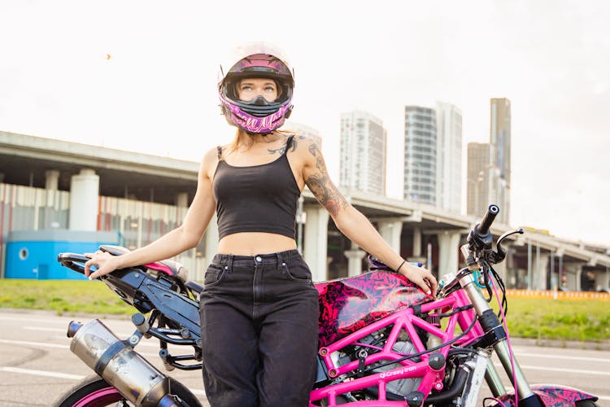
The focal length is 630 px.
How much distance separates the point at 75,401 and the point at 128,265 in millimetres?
721

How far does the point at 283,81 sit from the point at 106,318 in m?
12.9

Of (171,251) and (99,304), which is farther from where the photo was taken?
(99,304)

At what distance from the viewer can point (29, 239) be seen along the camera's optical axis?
42.8 metres

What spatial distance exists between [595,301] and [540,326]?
60.9 feet

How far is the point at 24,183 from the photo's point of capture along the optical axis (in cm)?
5275

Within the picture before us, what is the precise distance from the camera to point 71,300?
1802cm

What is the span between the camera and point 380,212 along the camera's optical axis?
64.2 meters

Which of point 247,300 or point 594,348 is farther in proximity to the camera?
point 594,348

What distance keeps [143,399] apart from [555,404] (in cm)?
190

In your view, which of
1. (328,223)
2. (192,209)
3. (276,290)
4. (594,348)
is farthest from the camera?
(328,223)

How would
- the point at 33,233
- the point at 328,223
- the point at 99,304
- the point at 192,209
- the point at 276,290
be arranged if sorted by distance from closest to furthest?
1. the point at 276,290
2. the point at 192,209
3. the point at 99,304
4. the point at 33,233
5. the point at 328,223

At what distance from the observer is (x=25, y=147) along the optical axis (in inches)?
1548

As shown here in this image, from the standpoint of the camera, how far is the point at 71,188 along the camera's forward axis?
4456 centimetres

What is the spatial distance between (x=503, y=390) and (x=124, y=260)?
6.45 feet

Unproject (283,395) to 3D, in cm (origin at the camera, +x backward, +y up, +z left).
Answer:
(-269, -81, 9)

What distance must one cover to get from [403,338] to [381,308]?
6.6 inches

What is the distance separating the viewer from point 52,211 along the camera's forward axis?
46.3 meters

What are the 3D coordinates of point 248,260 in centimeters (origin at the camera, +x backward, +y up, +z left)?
(-285, -26, 25)

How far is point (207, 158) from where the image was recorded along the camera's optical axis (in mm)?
3209

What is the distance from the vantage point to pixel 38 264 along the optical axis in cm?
4172

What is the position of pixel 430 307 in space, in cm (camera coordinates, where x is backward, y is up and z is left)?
(-294, -48, -58)

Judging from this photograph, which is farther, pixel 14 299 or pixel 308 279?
pixel 14 299
